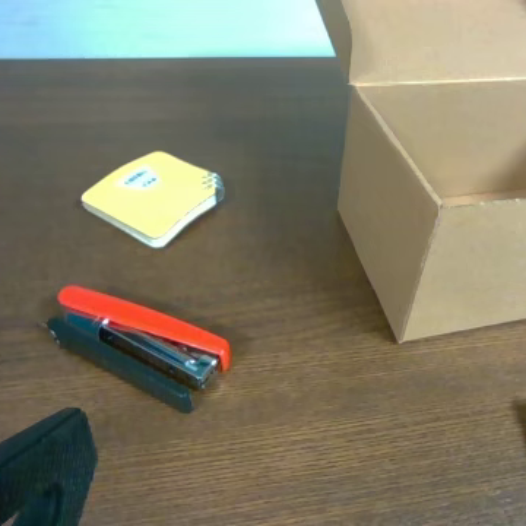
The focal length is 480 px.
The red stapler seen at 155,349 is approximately 3.8 cm in width.
